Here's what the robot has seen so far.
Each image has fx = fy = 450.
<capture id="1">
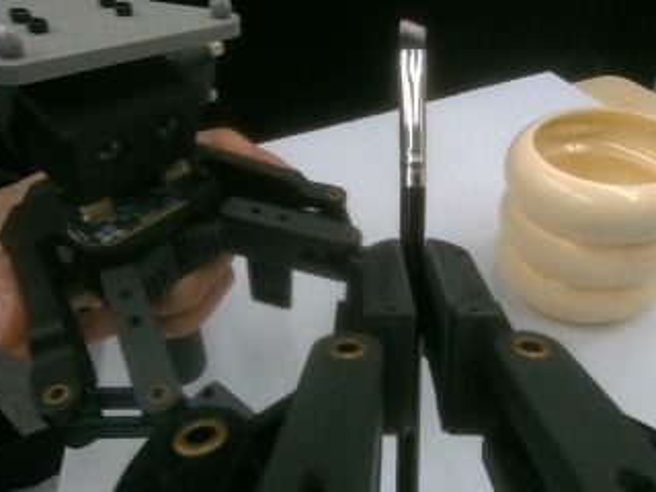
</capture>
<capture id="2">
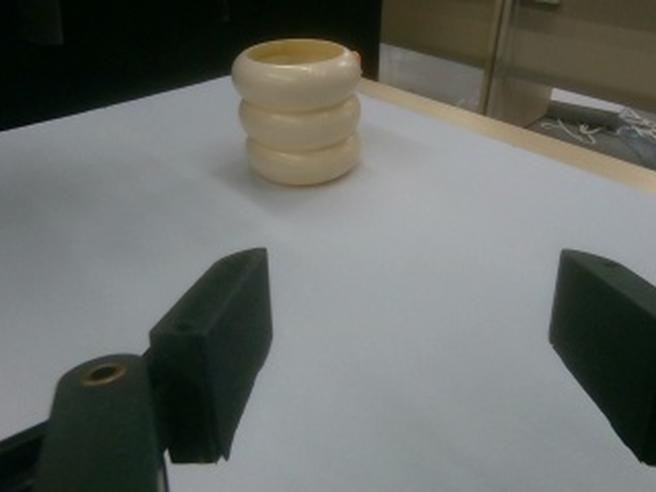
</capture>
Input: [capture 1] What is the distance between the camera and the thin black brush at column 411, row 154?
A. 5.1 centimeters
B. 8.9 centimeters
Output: B
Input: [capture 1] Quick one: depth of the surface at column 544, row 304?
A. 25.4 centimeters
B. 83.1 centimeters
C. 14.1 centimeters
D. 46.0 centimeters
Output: A
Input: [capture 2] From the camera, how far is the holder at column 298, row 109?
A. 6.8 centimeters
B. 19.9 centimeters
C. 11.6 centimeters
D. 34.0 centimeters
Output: D
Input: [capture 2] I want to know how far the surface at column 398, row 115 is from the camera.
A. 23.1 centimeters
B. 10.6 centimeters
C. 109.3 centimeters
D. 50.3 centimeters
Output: D
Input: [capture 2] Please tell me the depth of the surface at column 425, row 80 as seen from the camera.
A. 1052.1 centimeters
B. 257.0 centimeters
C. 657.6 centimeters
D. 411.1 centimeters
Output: B
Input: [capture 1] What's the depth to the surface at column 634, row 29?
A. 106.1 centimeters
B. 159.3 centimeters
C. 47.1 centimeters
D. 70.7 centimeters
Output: A
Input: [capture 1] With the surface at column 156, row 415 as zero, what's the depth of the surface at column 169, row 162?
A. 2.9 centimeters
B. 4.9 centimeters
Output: B
